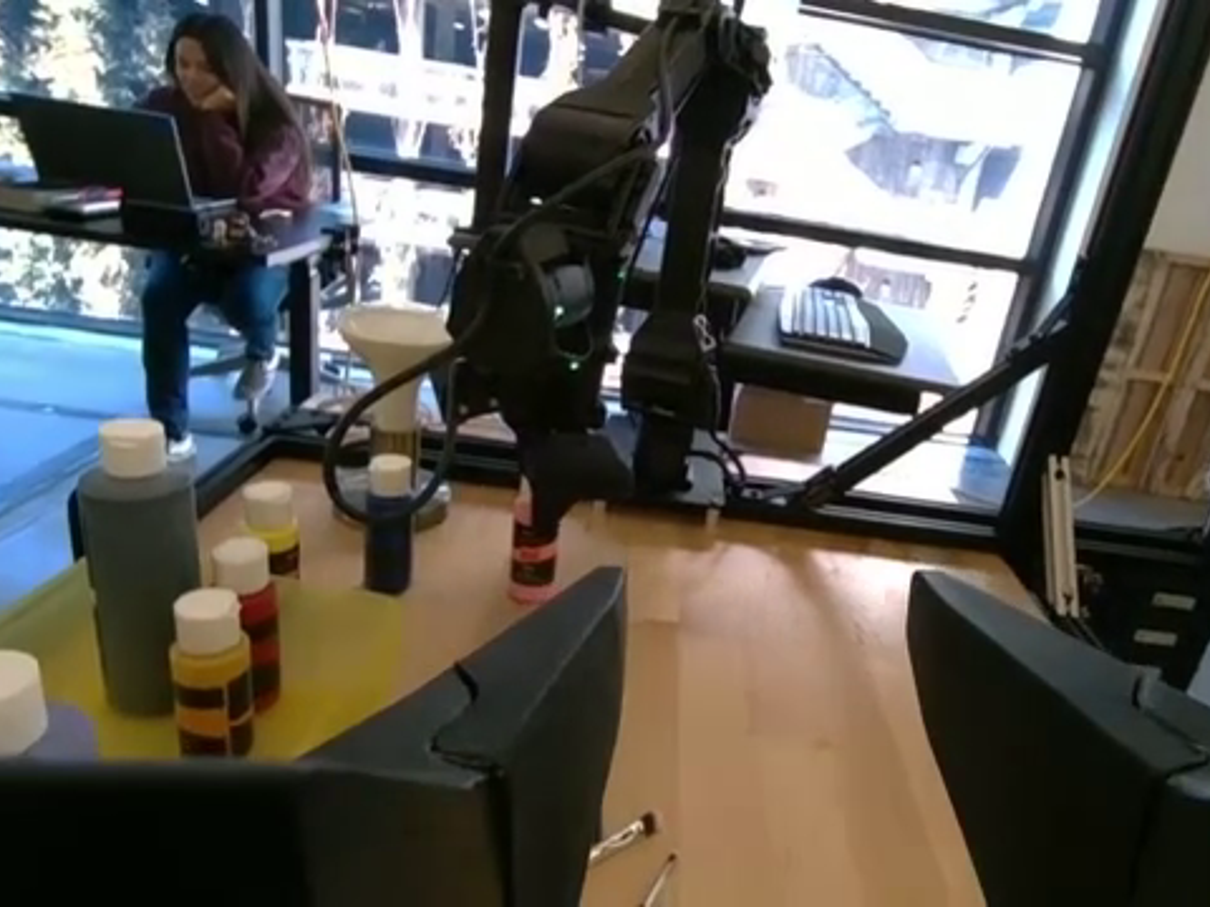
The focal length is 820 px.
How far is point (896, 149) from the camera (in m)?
3.327
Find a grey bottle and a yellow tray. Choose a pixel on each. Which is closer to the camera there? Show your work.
Grey bottle: pixel (137, 492), depth ~ 39.8 cm
Yellow tray: pixel (339, 621), depth ~ 47.6 cm
Comparison: 39.8 < 47.6
Answer: grey bottle
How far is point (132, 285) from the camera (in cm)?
304.8
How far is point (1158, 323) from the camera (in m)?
3.293
